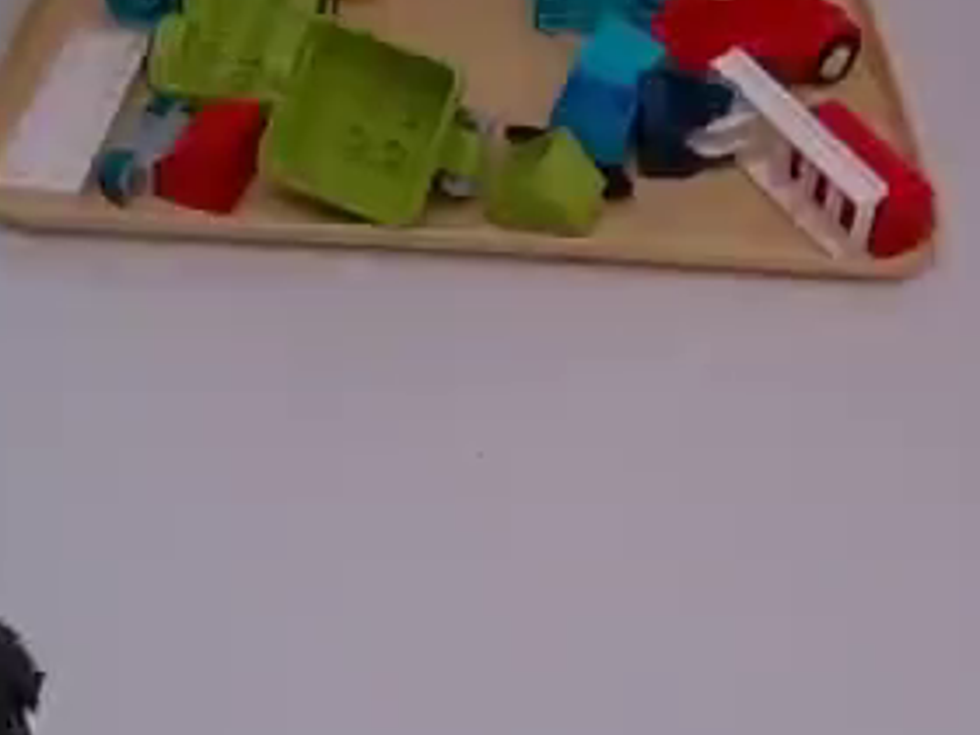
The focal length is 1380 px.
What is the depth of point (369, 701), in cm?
38.6
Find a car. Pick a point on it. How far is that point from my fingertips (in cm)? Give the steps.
Where the fingertips would meet: at (693, 687), depth: about 9.5 cm
Car: at (775, 19), depth: about 62.4 cm
Ahead = object depth - fingertip depth = 62.4 - 9.5 = 52.9 cm
Right of the fingertips: about 4.1 cm
Down from the fingertips: about -11.0 cm
Total distance = sqrt(ahead^2 + right^2 + down^2) = sqrt(52.9^2 + 4.1^2 + (-11.0)^2) = 54.2 cm
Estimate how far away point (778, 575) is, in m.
0.44
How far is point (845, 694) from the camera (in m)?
0.41
